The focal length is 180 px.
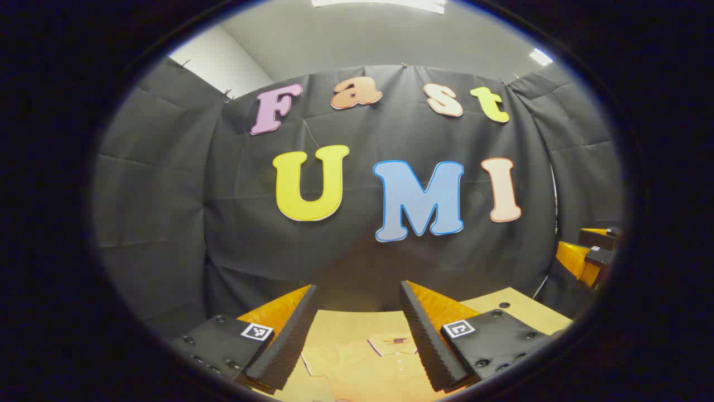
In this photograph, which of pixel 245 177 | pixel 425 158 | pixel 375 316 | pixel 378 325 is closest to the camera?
pixel 378 325

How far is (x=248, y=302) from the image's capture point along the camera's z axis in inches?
25.11

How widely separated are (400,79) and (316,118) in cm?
64.3

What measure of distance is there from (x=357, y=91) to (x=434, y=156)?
2.208 feet

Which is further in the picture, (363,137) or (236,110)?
(236,110)

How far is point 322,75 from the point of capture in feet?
3.339

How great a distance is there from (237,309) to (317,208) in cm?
81.7

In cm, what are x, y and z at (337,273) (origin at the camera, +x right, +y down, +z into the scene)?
(-7.6, 31.8, 64.2)

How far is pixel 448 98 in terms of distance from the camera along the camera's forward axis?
0.771m

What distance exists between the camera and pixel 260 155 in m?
0.845

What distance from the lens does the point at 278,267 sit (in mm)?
658

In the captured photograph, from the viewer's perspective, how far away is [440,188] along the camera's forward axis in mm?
649

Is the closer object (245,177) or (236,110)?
(245,177)

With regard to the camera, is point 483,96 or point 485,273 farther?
point 483,96

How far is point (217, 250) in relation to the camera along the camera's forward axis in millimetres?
692

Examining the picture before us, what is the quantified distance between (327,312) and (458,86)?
5.343ft

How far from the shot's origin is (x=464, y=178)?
2.156ft

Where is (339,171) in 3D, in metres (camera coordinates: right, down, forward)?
(-0.073, -0.152, 0.736)

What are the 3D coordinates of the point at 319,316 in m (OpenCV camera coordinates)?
(-0.153, 0.525, 0.566)

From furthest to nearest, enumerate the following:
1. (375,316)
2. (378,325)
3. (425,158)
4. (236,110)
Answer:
(236,110) > (425,158) > (375,316) > (378,325)

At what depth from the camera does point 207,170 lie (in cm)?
83.1

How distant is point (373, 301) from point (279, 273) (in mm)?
420

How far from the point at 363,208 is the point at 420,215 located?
0.727 feet
